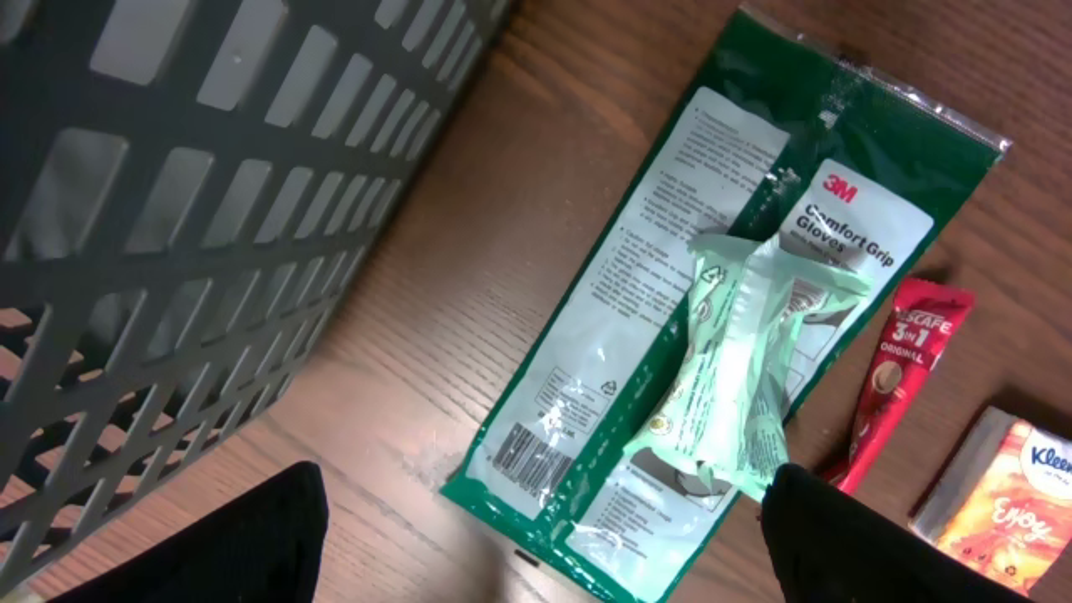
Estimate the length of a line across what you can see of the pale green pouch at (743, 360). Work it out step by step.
Real span ≈ 11.2 cm
Endpoints: (698, 475), (786, 252)
Span in pixels = sqrt((786 - 698)^2 + (475 - 252)^2) = 240 px
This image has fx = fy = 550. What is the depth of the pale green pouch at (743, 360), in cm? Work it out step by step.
Distance = focal length * real span / span in pixels = 550 * 11.2 / 240 = 25.7 cm
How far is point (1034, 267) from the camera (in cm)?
26.4
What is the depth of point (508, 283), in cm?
30.1
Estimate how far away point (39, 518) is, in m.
0.14
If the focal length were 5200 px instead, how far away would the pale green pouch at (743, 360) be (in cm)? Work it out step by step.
Distance = focal length * real span / span in pixels = 5200 * 11.2 / 240 = 242.7 cm
